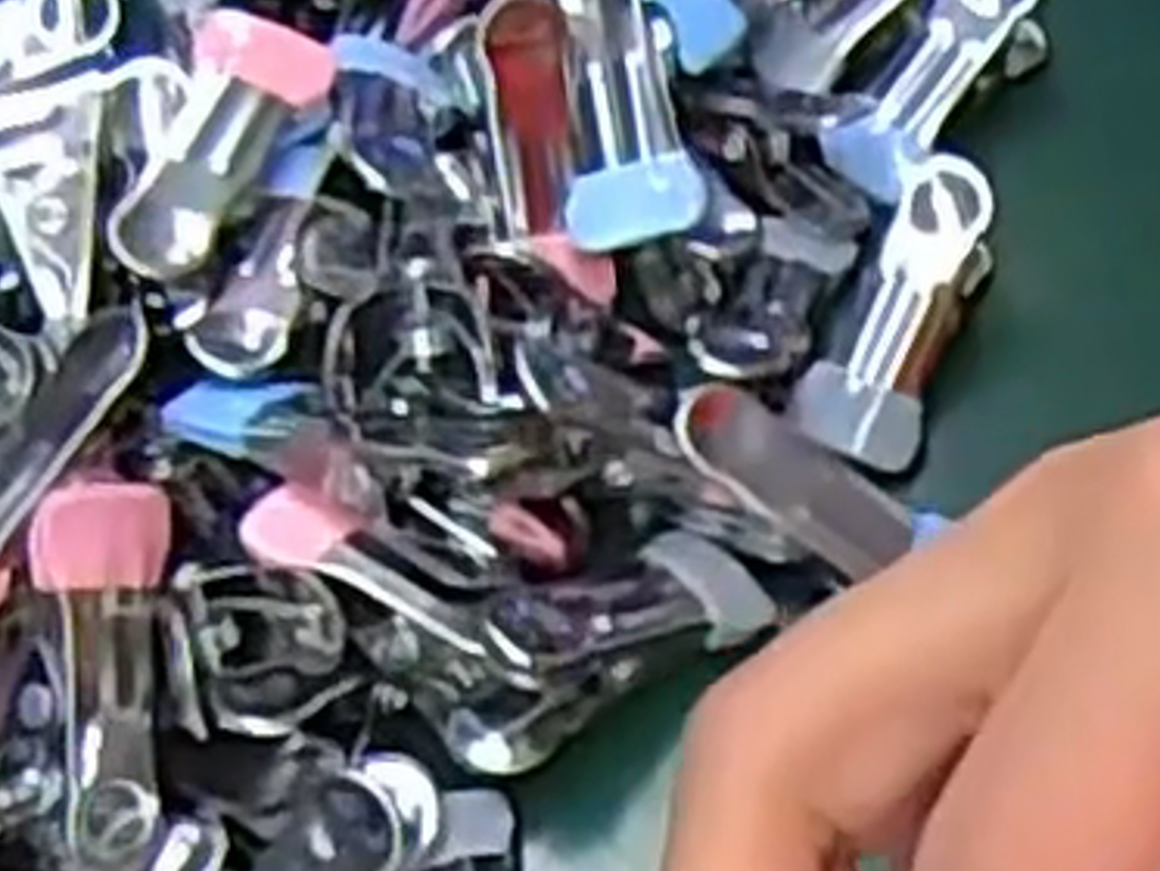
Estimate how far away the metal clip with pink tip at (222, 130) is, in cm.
33.7
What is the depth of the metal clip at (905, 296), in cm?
35.4
